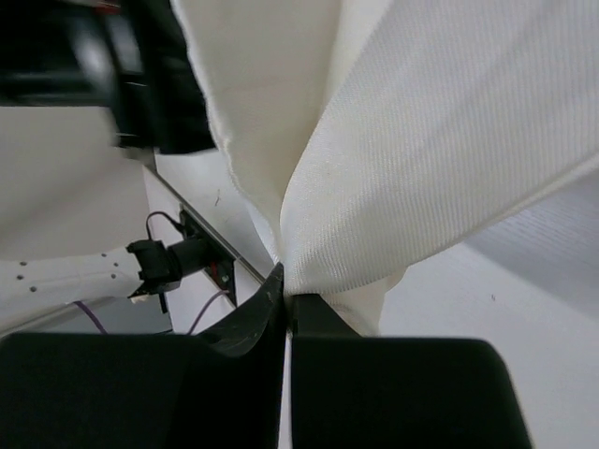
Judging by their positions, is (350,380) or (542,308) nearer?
(350,380)

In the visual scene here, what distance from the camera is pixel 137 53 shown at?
0.186m

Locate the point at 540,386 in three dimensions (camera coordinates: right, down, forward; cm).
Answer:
(16.3, 11.6, 25.5)

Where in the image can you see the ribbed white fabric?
(422, 140)

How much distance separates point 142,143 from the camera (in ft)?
0.706

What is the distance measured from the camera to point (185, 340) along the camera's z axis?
34 mm

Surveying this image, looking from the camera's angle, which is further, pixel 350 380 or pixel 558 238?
pixel 558 238

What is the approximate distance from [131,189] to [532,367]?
32.43 inches

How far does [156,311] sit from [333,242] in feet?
3.572

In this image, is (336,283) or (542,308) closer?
(336,283)

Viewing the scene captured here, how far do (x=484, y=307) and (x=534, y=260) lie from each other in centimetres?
5.7

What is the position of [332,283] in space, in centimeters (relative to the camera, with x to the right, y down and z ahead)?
(0.8, 2.0, 11.7)

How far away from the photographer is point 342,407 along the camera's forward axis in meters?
0.030

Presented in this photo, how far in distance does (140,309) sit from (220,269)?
1.698ft

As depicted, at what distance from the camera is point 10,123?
2.077ft

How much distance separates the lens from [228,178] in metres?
0.526

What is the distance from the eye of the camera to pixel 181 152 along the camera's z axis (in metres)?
0.226

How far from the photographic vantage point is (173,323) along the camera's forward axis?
3.578 ft
